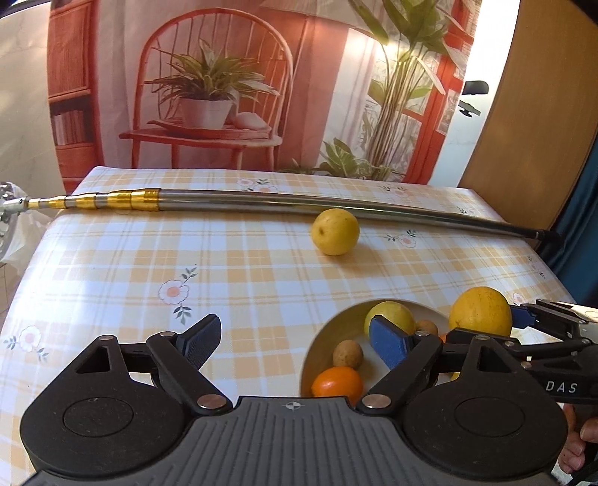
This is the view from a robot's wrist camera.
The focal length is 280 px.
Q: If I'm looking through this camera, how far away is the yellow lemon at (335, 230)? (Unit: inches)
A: 12.1 inches
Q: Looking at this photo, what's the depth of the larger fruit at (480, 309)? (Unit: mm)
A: 166 millimeters
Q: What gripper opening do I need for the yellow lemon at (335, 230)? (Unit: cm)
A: 5.5 centimeters
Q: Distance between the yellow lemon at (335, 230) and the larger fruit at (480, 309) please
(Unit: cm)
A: 17.8 centimeters
